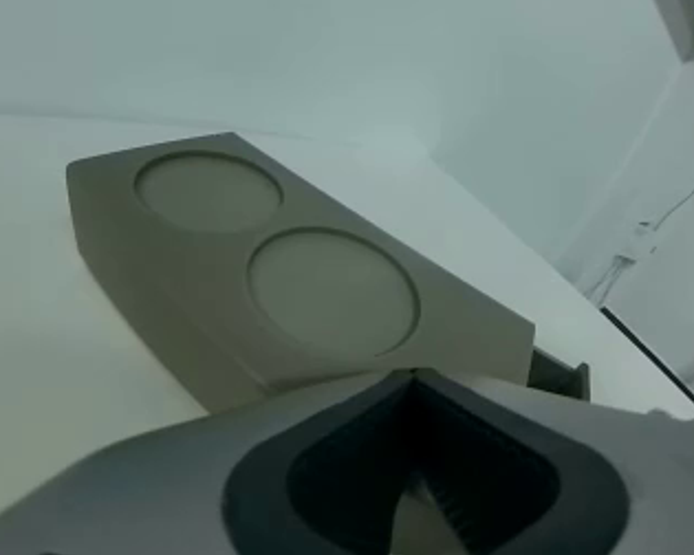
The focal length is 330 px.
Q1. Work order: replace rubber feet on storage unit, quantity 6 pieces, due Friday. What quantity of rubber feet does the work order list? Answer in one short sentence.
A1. The work order lists 6 pieces.

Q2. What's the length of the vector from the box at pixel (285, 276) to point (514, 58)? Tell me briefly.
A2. Around 0.561 meters, point to point.

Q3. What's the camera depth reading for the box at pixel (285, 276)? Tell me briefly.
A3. Looks like 0.139 meters.

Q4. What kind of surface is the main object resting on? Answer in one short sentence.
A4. It is resting on a plain white surface.

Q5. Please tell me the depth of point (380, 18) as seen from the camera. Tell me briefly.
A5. Looks like 0.331 meters.

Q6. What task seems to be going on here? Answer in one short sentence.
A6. A gripper seems to be approaching a grey box-like object, perhaps to handle it.

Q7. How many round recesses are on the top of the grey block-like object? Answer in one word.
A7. Two

